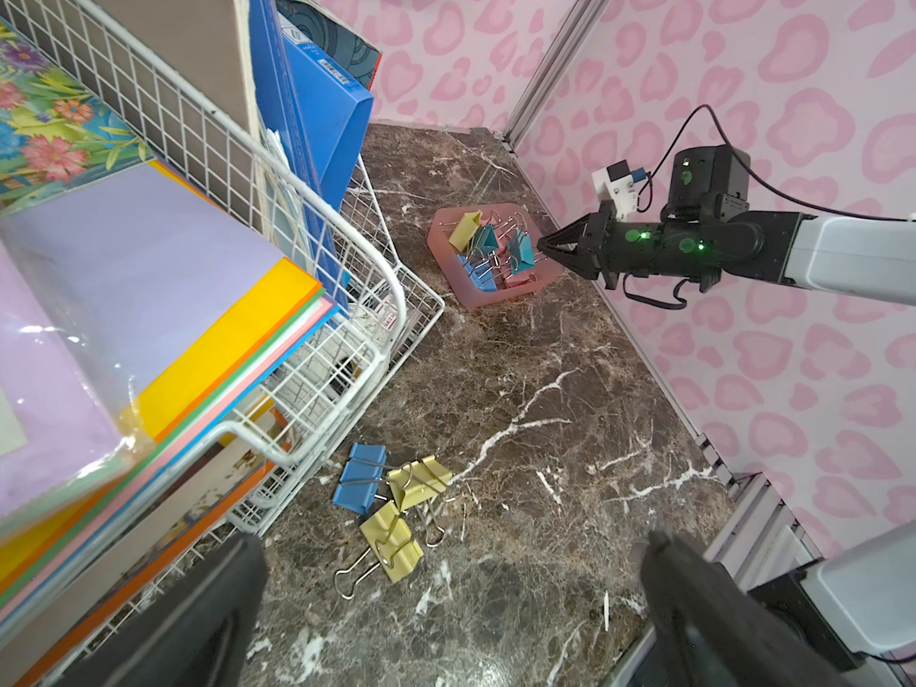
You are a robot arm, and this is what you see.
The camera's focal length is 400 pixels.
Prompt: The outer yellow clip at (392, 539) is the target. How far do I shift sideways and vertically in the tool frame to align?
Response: The gripper should go 4.9 cm to the left and 20.4 cm down.

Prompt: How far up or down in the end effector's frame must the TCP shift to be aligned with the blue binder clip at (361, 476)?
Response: The TCP, moving up or down in the end effector's frame to center on the blue binder clip at (361, 476), needs to go 17.7 cm down.

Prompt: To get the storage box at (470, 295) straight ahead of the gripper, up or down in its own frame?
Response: For pointing at the storage box at (470, 295), the required vertical shift in the tool frame is down.

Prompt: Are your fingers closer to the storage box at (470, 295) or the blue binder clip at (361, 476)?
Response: The blue binder clip is nearer.

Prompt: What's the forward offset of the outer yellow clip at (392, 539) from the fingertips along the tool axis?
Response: Roughly 15.6 cm ahead of the tips.

